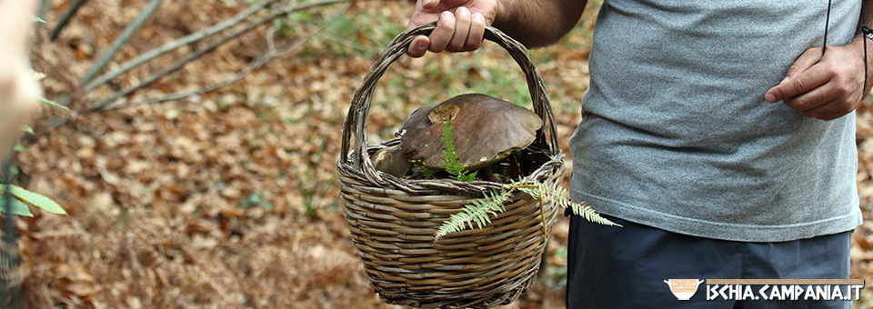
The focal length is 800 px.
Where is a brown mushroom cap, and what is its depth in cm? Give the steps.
Position in the image: (471, 130)
Edges: (402, 139), (542, 123)
Apparent size = √((542 − 402)² + (139 − 123)²) = 141 px
Real size ≈ 16.6 cm
Depth = focal length × real size ÷ apparent size = 800 × 16.6 ÷ 141 = 94.2 cm
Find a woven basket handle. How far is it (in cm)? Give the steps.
Position in the image: (396, 54)
Edges: (349, 108), (542, 79)
Apparent size = √((542 − 349)² + (108 − 79)²) = 195 px
Real size ≈ 23.5 cm
Depth = focal length × real size ÷ apparent size = 800 × 23.5 ÷ 195 = 96.4 cm
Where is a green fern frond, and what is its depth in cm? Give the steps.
Position in the image: (500, 197)
Edges: (440, 226), (620, 224)
Apparent size = √((620 − 440)² + (226 − 224)²) = 180 px
Real size ≈ 19.4 cm
Depth = focal length × real size ÷ apparent size = 800 × 19.4 ÷ 180 = 86.2 cm
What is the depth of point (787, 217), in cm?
105.4
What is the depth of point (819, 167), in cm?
105.4
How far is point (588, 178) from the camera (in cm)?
110.3
